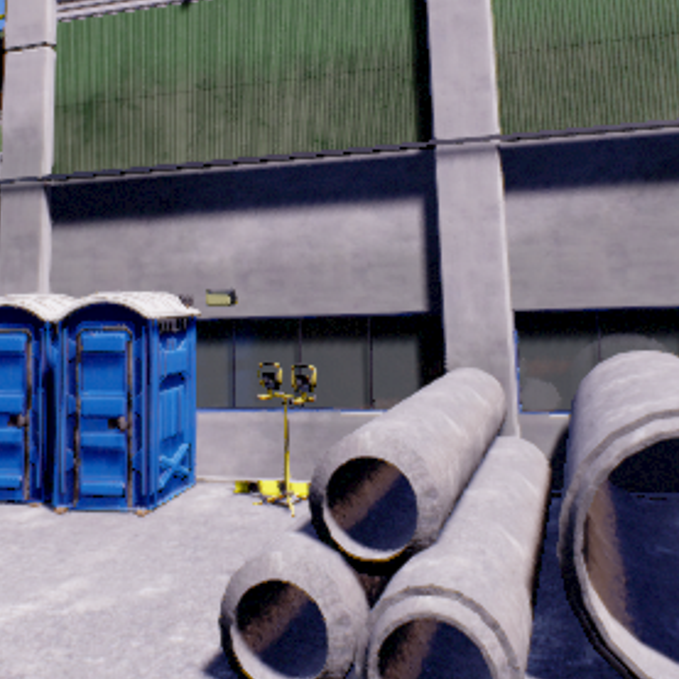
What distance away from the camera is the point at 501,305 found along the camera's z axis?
11.6m

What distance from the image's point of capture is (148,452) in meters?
11.3

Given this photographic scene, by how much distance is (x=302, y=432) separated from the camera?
12795mm

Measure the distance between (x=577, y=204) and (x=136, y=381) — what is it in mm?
6808

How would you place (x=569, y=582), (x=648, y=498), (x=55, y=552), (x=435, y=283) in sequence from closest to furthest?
(x=569, y=582) < (x=55, y=552) < (x=648, y=498) < (x=435, y=283)

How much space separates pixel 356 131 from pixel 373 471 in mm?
6229

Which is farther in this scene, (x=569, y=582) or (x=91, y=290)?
(x=91, y=290)

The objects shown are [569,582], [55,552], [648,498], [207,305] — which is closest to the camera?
[569,582]

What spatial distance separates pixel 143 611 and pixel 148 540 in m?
2.26

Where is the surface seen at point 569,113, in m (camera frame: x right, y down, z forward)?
(3.43, -3.38, 11.24)

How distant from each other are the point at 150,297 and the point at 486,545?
7.06 m

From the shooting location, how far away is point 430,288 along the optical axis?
12047mm

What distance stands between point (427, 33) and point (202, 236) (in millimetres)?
5008

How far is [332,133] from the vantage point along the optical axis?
40.4 feet

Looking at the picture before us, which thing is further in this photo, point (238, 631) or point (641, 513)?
point (641, 513)

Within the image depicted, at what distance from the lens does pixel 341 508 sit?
6914 mm

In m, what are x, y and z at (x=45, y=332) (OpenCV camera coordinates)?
(-4.39, -0.20, 11.91)

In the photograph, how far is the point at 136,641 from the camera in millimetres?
7333

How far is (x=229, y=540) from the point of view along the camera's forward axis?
10.1 metres

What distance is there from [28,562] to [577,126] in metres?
9.11

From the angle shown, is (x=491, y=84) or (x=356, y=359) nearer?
(x=491, y=84)

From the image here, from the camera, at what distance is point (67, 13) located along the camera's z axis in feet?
44.8

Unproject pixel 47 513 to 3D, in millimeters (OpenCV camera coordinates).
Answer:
(-4039, 2267, 11577)
